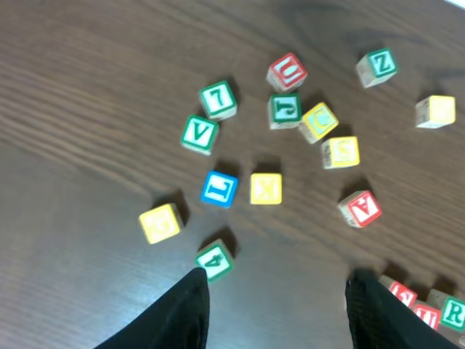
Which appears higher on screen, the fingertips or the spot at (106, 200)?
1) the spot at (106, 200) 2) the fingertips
1)
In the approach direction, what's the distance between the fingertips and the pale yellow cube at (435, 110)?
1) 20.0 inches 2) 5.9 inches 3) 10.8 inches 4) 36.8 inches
3)
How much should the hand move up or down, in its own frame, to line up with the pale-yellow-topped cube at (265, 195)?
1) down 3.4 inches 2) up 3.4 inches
1)
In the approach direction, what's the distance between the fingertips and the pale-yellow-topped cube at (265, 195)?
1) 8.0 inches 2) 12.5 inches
1)
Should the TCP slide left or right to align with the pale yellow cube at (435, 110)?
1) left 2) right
2)
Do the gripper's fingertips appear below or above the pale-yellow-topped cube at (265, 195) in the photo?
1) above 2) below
2)
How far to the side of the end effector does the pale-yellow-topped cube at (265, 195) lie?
left 0.4 inches
